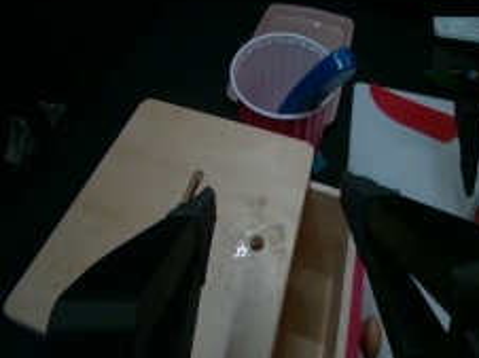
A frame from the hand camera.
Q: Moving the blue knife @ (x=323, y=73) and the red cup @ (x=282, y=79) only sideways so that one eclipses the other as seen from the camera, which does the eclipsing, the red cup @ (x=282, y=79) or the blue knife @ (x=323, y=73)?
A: The blue knife
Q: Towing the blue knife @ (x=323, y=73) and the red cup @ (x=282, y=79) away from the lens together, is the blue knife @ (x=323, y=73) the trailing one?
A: Yes
